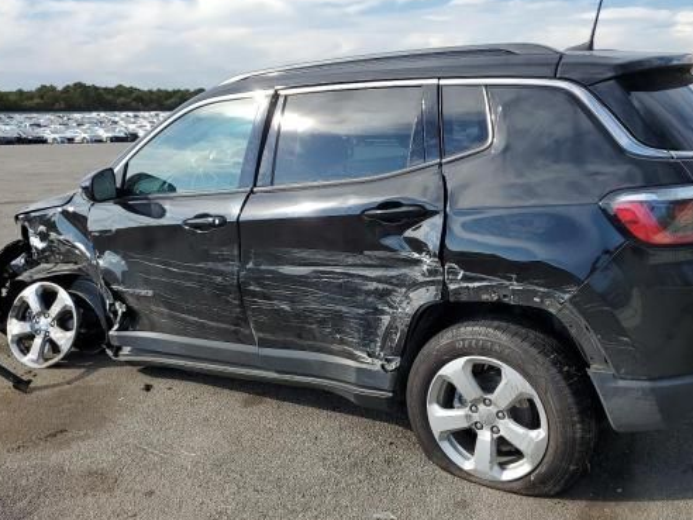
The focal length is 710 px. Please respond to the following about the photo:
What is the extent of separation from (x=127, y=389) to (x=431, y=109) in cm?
267

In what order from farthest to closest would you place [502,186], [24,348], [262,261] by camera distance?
[24,348] > [262,261] > [502,186]

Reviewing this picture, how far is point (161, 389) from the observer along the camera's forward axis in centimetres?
455

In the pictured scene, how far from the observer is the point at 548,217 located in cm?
282

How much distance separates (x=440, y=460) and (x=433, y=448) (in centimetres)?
6

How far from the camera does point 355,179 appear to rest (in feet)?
11.1

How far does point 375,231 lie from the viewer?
3.25 metres

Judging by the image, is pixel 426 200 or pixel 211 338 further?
pixel 211 338

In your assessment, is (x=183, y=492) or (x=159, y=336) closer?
(x=183, y=492)

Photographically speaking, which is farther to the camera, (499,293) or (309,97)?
(309,97)

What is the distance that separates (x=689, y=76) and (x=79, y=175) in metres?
18.6

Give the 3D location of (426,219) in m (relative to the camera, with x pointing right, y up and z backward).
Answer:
(0.35, 0.18, -3.11)

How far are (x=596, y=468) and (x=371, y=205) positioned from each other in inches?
64.5

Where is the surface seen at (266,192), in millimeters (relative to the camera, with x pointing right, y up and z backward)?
(-402, 343, -3658)

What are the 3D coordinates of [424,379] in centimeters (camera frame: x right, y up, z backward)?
(36, -55, -324)

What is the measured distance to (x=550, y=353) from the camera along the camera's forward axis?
2930mm

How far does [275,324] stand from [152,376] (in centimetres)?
144

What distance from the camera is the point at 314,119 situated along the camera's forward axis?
3617 millimetres

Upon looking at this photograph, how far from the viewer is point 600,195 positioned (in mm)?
2720

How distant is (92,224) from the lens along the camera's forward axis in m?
4.40

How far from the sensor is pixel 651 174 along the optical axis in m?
2.65

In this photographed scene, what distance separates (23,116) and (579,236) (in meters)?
67.4

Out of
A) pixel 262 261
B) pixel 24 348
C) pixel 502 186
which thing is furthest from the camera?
pixel 24 348
